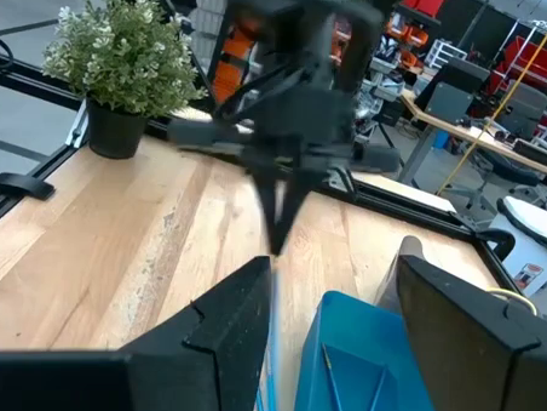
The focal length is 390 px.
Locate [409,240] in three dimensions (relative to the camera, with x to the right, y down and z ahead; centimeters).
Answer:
(18.1, 4.7, 51.0)

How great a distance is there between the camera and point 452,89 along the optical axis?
2125 mm

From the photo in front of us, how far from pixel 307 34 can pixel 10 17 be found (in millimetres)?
3617

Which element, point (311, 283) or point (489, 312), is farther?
point (311, 283)

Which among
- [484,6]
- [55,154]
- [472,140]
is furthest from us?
[484,6]

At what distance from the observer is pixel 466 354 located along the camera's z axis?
69 mm

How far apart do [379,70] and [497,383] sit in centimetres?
224.7

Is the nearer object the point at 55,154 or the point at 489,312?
the point at 489,312

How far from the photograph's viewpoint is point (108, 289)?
39.2 centimetres

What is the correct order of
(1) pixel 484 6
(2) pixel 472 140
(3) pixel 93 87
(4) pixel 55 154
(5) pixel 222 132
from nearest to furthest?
(5) pixel 222 132 → (3) pixel 93 87 → (4) pixel 55 154 → (2) pixel 472 140 → (1) pixel 484 6

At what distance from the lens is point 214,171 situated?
2.131 feet

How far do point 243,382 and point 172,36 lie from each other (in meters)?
0.50

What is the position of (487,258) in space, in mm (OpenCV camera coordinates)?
(411, 102, 726)

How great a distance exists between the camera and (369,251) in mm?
616

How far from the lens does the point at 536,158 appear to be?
234.8 centimetres

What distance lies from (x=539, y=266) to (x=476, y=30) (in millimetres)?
3745

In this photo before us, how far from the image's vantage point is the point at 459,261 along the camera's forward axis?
691 mm

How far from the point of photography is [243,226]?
554mm

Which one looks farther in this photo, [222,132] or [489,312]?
[222,132]

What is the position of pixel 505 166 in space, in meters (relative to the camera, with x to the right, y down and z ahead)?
(1.845, -0.308, 2.991)

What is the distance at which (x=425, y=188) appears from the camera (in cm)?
318.1

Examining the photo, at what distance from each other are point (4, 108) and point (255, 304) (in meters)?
2.61

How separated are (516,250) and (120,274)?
203.9 centimetres
